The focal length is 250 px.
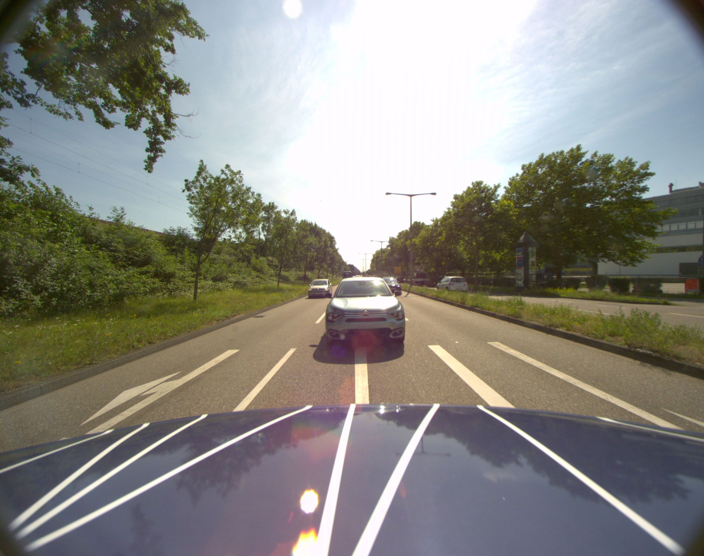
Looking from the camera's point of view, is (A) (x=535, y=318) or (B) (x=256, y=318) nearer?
(A) (x=535, y=318)

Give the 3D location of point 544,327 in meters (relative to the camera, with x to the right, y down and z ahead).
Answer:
(4.75, 1.15, 6.13)

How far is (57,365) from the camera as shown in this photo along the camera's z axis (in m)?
4.53

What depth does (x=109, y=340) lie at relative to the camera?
5934 mm

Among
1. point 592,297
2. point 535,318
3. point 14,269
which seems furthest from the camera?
point 592,297

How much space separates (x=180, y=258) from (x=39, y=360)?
15774 millimetres

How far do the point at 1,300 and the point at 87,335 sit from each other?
4785mm

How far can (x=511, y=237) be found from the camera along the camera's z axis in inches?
1087

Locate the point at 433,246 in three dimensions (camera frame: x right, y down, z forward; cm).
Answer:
(1415, -610, 4377)

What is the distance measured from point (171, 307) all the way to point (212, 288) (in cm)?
568

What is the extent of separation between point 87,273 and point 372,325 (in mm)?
13130

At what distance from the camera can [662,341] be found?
177 inches

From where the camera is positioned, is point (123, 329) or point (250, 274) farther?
point (250, 274)

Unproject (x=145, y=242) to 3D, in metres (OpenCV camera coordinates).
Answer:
(-13.29, -2.47, 15.84)

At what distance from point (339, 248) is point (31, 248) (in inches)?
1892

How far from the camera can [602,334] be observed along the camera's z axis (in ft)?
17.2

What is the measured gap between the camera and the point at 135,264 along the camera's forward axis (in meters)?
15.1

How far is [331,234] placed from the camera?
2195 inches

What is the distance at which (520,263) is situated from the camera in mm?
21581

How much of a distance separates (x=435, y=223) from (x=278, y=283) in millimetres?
28790

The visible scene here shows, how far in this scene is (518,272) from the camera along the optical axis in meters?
21.8

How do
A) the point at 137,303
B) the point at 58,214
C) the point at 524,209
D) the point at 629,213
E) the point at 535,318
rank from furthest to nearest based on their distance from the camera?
the point at 524,209 > the point at 629,213 > the point at 58,214 > the point at 137,303 > the point at 535,318

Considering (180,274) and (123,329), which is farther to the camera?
(180,274)
